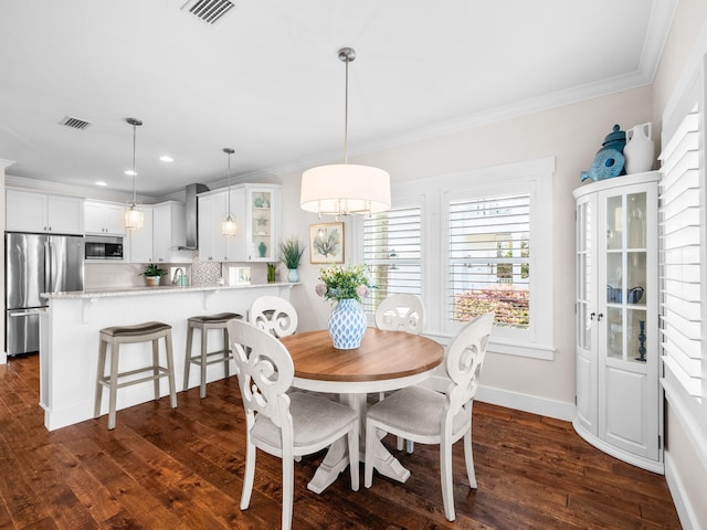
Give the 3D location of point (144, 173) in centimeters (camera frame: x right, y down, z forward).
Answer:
(-307, -134, 522)

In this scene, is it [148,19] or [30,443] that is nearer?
[148,19]

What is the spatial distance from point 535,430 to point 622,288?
1.21 metres

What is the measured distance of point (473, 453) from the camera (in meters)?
2.37

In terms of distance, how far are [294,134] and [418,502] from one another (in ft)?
10.8

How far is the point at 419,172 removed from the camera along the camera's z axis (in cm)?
361

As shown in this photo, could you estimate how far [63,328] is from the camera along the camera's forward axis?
9.26 feet

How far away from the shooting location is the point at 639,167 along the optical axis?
2.26 metres

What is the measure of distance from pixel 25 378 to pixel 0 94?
297 cm

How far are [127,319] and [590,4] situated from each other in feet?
13.1

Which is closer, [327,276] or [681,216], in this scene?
[681,216]

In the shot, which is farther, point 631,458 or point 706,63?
point 631,458

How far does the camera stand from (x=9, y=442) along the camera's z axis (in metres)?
2.51

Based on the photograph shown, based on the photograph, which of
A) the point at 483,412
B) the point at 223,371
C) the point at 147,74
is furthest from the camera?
the point at 223,371

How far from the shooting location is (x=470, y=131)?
3295mm

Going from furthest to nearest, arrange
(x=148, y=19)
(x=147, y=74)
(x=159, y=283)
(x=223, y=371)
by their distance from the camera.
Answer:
1. (x=159, y=283)
2. (x=223, y=371)
3. (x=147, y=74)
4. (x=148, y=19)

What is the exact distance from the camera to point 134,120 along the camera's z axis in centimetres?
328

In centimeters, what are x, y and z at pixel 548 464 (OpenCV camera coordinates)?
(122, 125, 223)

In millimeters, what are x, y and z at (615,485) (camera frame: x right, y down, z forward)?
(1482, 1245, 2014)

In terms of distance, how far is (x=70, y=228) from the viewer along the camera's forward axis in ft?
17.7

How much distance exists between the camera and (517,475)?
6.95ft

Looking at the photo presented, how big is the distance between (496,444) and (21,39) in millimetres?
3932

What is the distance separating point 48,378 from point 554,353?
4041mm
